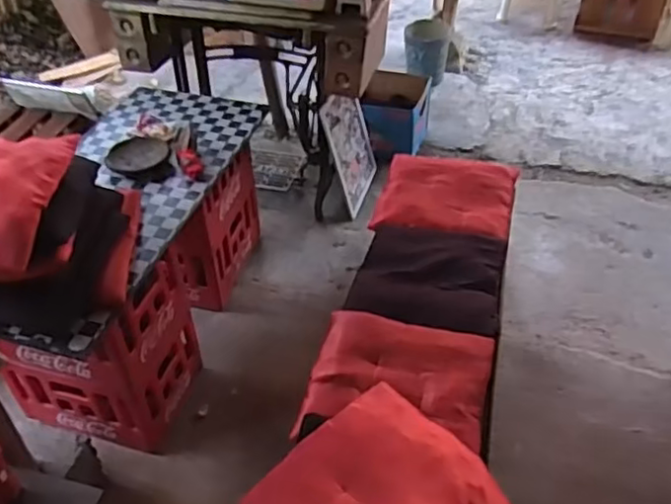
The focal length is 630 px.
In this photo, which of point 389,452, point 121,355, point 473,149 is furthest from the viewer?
point 473,149

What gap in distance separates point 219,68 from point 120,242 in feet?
5.022

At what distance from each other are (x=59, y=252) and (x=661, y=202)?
1853 mm

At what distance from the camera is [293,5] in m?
1.681

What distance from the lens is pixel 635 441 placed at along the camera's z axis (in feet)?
5.000

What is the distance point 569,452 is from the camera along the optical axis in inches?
61.06

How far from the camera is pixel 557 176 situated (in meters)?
2.204

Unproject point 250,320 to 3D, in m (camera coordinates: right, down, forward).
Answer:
(-0.244, 0.196, 1.800)

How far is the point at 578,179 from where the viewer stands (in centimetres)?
218.5

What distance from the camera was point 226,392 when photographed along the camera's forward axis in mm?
1620

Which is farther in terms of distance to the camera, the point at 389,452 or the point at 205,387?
the point at 205,387

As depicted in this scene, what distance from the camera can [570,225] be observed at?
6.581ft

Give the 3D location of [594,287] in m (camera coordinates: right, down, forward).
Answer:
(0.724, 0.098, 1.785)

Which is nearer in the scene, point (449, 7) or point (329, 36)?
point (329, 36)

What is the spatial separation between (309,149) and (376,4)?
1.728ft

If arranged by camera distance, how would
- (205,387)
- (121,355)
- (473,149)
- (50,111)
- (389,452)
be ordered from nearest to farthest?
1. (389,452)
2. (121,355)
3. (205,387)
4. (50,111)
5. (473,149)

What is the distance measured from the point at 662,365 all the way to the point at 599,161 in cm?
85.6

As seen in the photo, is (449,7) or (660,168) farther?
(449,7)

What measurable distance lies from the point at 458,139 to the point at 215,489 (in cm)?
151.0

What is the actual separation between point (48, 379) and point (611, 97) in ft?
7.111

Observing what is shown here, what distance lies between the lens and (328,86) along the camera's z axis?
71.07 inches

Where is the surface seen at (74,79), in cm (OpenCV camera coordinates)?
(-111.5, -73.5, 267.1)

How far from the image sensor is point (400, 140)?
2.202m
